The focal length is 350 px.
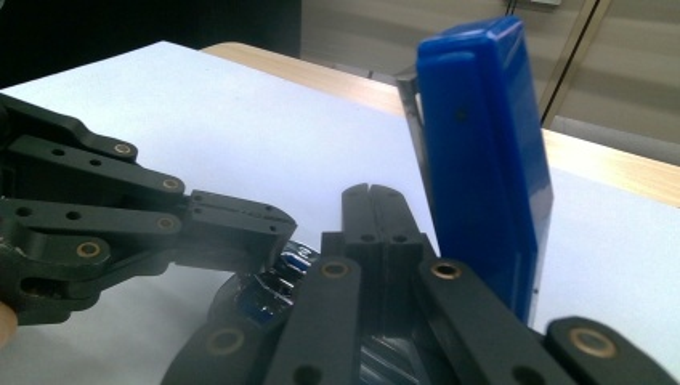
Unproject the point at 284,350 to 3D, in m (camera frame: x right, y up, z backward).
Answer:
(-0.008, -0.022, -0.049)

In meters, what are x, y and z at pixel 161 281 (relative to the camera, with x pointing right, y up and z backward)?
(-0.086, -0.043, -0.167)

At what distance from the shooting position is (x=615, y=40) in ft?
3.416

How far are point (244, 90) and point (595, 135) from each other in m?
1.303

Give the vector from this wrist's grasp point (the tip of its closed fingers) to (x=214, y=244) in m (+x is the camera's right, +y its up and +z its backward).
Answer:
(-0.052, -0.012, -0.008)

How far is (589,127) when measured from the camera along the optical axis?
1.182 meters

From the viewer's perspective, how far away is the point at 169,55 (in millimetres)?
389

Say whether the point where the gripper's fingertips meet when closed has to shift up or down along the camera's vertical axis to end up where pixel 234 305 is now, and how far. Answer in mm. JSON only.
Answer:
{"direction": "down", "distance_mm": 38}

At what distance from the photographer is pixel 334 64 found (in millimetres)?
1514

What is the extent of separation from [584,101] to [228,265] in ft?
4.544

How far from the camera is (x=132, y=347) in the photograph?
14.2 centimetres

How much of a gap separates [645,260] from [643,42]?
119.8 centimetres

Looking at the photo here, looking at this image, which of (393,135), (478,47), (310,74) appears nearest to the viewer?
(478,47)

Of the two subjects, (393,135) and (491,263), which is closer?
(491,263)

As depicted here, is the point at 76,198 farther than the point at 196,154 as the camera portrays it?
No

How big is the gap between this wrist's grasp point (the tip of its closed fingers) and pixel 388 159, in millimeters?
142

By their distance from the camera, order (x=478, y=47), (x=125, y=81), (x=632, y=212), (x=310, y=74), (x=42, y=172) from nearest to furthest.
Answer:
(x=478, y=47)
(x=42, y=172)
(x=632, y=212)
(x=125, y=81)
(x=310, y=74)

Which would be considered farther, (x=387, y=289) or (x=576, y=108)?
(x=576, y=108)

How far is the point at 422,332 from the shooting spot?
7.2cm

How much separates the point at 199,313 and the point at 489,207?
13.5 cm

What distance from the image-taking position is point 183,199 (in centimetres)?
12.4

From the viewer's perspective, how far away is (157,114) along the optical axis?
0.947ft

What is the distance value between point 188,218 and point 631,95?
1.408m

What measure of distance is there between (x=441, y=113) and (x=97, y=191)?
0.112m

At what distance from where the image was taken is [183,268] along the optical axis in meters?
0.173

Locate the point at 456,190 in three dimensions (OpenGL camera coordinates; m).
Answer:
(0.024, 0.000, -0.072)

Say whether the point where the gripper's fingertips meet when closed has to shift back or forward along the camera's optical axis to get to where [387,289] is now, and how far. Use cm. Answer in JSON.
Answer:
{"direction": "back", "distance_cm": 3.7}
